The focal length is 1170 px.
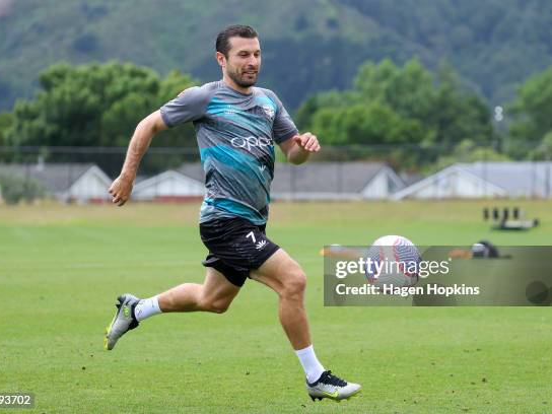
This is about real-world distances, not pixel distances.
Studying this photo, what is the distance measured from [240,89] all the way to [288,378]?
2.63m

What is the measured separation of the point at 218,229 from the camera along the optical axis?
9.00 metres

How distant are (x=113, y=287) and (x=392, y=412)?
1092cm

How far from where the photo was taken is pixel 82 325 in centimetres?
1384

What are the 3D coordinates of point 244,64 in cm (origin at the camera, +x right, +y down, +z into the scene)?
(-24, -109, 896)

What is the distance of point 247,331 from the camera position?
13350 mm

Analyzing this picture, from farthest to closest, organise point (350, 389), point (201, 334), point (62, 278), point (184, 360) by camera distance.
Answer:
point (62, 278), point (201, 334), point (184, 360), point (350, 389)

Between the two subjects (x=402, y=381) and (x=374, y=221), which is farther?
(x=374, y=221)

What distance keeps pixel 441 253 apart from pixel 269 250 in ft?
20.7

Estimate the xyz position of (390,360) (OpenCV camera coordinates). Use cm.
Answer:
(108, 146, 1116)

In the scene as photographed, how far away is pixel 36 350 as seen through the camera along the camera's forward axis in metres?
11.6

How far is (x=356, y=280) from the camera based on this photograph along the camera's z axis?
14.9m

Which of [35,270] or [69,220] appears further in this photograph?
[69,220]

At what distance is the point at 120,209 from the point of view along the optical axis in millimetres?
52516

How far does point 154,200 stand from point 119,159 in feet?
12.2

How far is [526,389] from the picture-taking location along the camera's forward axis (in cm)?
962

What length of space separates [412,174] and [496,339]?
2041 inches

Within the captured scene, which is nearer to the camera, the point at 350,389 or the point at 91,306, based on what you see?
the point at 350,389

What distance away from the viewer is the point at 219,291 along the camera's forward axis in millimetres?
9239

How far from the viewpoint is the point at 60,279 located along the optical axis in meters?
20.7

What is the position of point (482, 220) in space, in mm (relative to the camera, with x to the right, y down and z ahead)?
(8713, 578, 49624)

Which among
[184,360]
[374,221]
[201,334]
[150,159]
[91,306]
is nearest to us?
[184,360]

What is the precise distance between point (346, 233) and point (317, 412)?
1239 inches
